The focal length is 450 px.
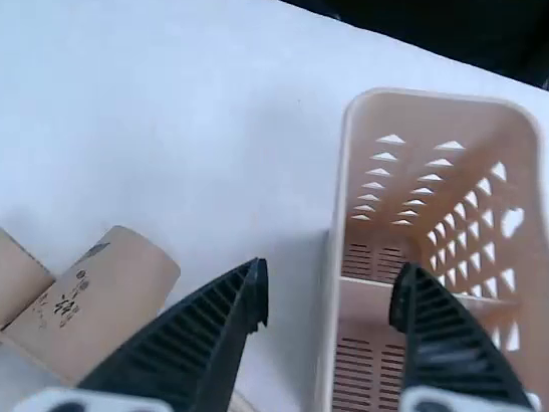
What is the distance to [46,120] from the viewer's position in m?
0.36

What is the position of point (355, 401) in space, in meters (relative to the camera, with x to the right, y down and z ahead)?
(0.050, 0.121, 0.283)

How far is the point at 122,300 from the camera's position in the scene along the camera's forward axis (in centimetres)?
26.3

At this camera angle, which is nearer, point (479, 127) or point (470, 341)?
point (470, 341)

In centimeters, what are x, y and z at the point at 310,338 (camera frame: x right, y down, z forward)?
(2.4, 8.6, 29.8)

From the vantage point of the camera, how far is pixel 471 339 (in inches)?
3.70

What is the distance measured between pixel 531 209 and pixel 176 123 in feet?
0.87

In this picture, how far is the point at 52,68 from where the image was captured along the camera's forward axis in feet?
1.25

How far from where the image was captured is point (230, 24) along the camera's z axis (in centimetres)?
39.3

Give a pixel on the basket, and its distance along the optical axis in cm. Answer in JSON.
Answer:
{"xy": [428, 105], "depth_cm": 18.5}

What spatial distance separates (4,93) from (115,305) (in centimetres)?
22.7

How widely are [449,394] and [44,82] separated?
393mm

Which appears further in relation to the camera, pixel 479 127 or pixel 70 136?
pixel 70 136

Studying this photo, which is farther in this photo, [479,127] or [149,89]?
[149,89]

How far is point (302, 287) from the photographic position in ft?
1.02

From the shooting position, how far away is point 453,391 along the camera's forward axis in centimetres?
8.0

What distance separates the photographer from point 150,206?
33.4cm

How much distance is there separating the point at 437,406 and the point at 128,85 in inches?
14.03
